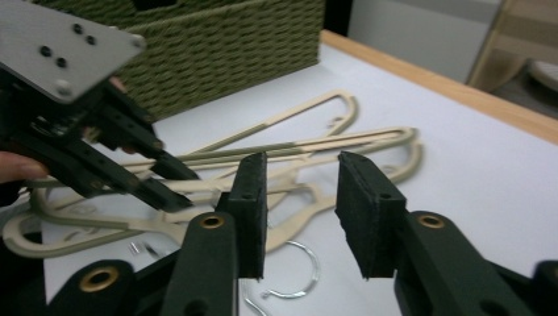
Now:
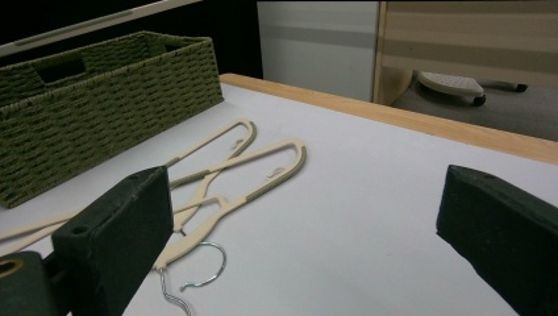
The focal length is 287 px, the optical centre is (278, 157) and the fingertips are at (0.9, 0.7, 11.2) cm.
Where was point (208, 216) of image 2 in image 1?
[299, 209]
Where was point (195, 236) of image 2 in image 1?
[284, 231]
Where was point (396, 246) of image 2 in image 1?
out of view
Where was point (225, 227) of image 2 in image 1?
[318, 228]
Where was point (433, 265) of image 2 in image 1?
out of view
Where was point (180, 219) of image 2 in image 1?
[268, 204]
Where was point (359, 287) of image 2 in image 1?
out of view
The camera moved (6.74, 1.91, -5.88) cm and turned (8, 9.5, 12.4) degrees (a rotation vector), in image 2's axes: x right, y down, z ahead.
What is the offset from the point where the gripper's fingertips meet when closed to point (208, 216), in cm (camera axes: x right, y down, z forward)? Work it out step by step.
In image 1: (299, 209)
Lens distortion: small
Without the rotation = (299, 209) rotated by (-8, -9.5, -12.4) degrees = (267, 251)
Parallax in x = 267 - 208 = 59 px
Pixels from centre = 267 - 278 = -11 px
Depth = (focal length · move right - pixels from centre · move ahead) / parallax = (287 · 6.74 - (-11) · (-5.88)) / 59 = (1934.38 - 64.68) / 59 = 1869.7 / 59 = 31.7 cm
Right of the camera = (x - centre x) · depth / focal length = (208 - 278) · 31.7 / 287 = -7.7 cm
Down from the camera = (y - centre y) · depth / focal length = (216 - 157) · 31.7 / 287 = 6.5 cm
From the fingertips = (right, down, depth) - fingertips = (-7.7, 6.5, 31.7) - (0.9, 0.7, 11.2) = (-8.6, 5.8, 20.5) cm
Is that point where the fingertips would close? no
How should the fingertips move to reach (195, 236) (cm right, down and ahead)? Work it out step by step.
In image 1: (284, 231)
Lens distortion: small
Without the rotation = (284, 231) rotated by (-8, -9.5, -12.4) degrees = (257, 278)
Parallax in x = 257 - 195 = 62 px
Pixels from centre = 257 - 278 = -21 px
Depth = (focal length · move right - pixels from centre · move ahead) / parallax = (287 · 6.74 - (-21) · (-5.88)) / 62 = (1934.38 - 123.48) / 62 = 1810.9 / 62 = 29.2 cm
Right of the camera = (x - centre x) · depth / focal length = (195 - 278) · 29.2 / 287 = -8.4 cm
Down from the camera = (y - centre y) · depth / focal length = (236 - 157) · 29.2 / 287 = 8.0 cm
From the fingertips = (right, down, depth) - fingertips = (-8.4, 8.0, 29.2) - (0.9, 0.7, 11.2) = (-9.3, 7.3, 18.0) cm
Is that point where the fingertips would close? no
